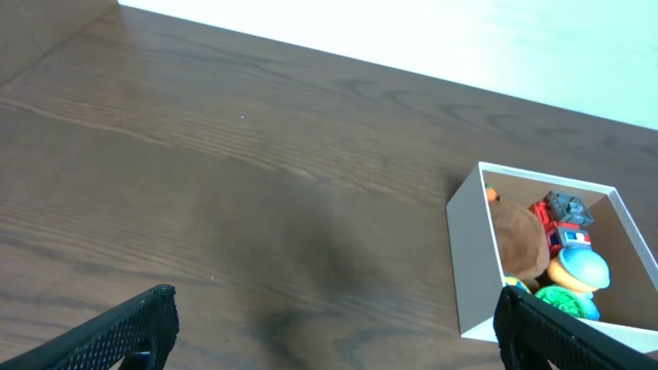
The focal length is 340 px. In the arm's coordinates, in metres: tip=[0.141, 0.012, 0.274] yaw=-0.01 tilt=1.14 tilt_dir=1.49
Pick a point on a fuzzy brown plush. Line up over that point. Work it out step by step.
Fuzzy brown plush: pixel (517, 225)
Where the gripper would land: below the picture
Offset right in the picture ≈ 0.249 m
Offset up in the picture ≈ 0.173 m
Picture right, in the arm's axes = (cos(yaw), sin(yaw)) = (cos(-0.01), sin(-0.01)) = (1.000, -0.010)
Picture up, in the arm's axes = (-sin(yaw), cos(yaw)) = (0.010, 1.000)
Move = offset right · picture right + offset up · picture up = 0.249 · (1.000, -0.010) + 0.173 · (0.010, 1.000) = (0.251, 0.171) m
Goal = tip + move = (0.141, 0.012) + (0.251, 0.171) = (0.392, 0.183) m
Distance to move = √(0.251² + 0.171²) = 0.304 m
Lined up already (within 0.02 m)? 0.304 ≥ 0.02, so no
